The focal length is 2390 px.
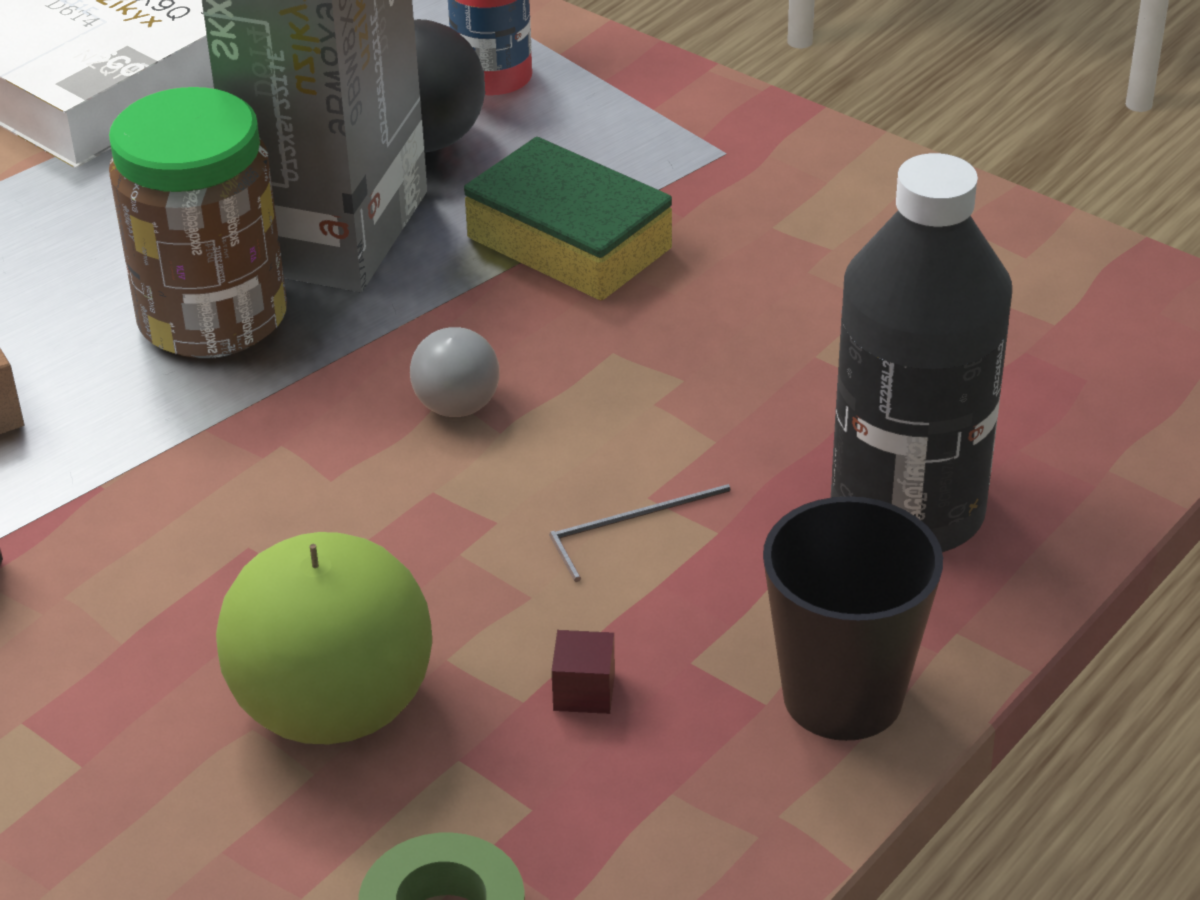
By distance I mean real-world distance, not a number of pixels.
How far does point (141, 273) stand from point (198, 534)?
0.14m

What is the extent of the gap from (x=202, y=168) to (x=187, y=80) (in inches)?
9.50

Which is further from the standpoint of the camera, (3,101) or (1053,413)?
(3,101)

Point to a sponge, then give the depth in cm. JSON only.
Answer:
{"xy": [569, 217], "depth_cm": 112.8}

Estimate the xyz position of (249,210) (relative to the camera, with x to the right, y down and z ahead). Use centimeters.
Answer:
(-15.5, -10.6, 105.9)

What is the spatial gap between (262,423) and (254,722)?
0.18m

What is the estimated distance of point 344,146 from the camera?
3.556ft

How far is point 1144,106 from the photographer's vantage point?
2548 mm

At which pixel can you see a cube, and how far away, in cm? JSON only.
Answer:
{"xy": [583, 671], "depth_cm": 91.8}

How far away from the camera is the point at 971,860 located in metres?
1.79

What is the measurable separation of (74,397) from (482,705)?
272mm

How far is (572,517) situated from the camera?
3.338ft

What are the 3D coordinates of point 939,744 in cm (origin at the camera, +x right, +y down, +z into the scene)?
(13.0, 11.3, 91.7)

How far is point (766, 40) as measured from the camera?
2.67 m

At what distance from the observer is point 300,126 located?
1084mm

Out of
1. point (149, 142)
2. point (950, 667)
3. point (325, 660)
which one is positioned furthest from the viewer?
point (149, 142)

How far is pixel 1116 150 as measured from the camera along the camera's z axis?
2498 millimetres

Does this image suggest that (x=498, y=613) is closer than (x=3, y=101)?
Yes

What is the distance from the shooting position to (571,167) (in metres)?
1.16
